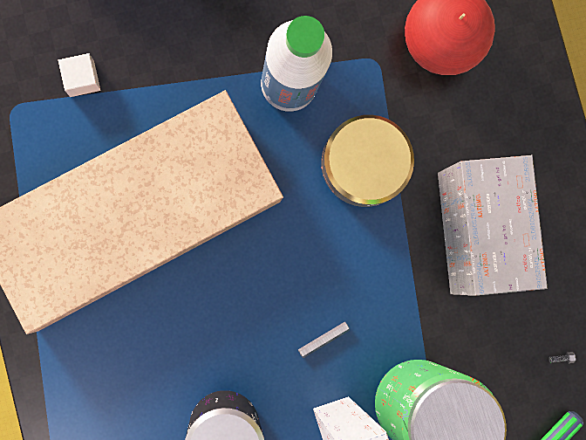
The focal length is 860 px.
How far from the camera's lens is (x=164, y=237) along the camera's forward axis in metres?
0.768

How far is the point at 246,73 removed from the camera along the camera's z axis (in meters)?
0.836

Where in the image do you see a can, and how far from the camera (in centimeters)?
(367, 161), 80.4 centimeters

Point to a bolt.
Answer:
(563, 358)

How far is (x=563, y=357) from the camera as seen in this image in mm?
835

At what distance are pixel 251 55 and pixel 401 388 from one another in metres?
0.348

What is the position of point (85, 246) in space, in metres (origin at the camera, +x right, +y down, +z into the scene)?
(-0.185, 0.024, 0.761)

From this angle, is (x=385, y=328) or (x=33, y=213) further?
(x=385, y=328)

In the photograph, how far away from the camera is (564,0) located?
5.449 feet

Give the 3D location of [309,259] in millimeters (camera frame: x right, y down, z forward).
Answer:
(16, 38, 829)

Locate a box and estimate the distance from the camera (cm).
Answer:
(126,212), 76.6 cm

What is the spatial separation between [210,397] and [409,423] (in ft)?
0.628

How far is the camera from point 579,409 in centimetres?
84.0

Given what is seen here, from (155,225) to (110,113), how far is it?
0.133 metres

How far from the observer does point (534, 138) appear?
856mm

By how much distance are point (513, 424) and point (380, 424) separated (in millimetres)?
131

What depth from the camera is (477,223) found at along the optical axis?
2.492 ft

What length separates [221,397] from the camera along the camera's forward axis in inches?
29.91

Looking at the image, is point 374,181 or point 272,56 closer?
point 272,56

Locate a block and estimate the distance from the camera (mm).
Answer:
(79, 75), 794 mm
